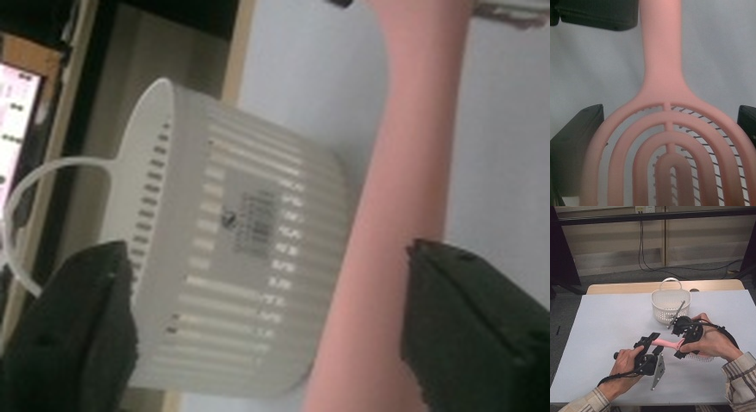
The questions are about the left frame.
farther from lens, the point at <375, 410> or the point at <109, 17> = the point at <109, 17>
the point at <109, 17> distance from the handle near <389, 332> = 1446 millimeters
the handle near <389, 332> distance to camera = 103 millimeters
depth order the point at <426, 223> vs the point at <188, 345> - farther = the point at <188, 345>
farther object (the point at <104, 269> | the point at <285, 359>) = the point at <285, 359>
